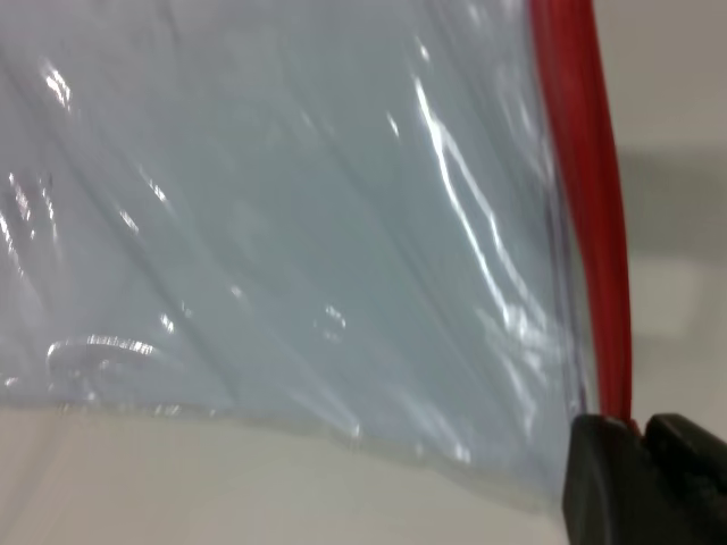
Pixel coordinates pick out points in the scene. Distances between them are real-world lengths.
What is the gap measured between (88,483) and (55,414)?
0.026 metres

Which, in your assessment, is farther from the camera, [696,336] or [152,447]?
[152,447]

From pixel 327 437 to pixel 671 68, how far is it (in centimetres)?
14.4

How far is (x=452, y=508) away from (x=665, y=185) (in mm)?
111

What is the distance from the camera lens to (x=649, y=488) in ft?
0.324

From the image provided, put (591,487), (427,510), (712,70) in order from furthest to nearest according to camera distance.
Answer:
(427,510) → (712,70) → (591,487)

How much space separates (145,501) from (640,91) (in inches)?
7.79

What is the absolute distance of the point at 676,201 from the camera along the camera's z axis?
0.184 meters

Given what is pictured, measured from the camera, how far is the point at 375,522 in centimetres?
21.6

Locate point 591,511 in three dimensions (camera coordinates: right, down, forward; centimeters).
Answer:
(3.6, 3.6, 10.8)

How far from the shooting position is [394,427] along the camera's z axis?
21.1 cm

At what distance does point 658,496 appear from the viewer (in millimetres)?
97

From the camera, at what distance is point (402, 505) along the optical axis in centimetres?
21.5

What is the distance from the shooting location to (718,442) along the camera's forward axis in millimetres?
112

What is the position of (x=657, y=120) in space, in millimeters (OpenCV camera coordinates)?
(79, -41, 183)

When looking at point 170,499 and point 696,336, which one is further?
point 170,499

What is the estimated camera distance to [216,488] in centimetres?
22.7

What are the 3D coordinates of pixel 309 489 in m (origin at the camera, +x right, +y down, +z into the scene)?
(-0.015, 0.067, 0.220)

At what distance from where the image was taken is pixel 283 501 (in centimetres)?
22.2

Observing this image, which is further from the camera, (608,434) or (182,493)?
(182,493)

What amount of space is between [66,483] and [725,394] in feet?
0.689

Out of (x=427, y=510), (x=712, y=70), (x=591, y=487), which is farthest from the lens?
(x=427, y=510)

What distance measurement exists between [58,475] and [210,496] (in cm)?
5.7
